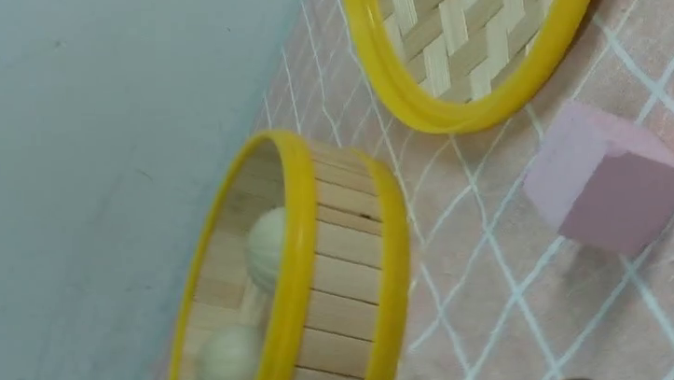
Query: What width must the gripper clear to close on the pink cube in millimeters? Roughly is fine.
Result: Looks like 47 millimetres.
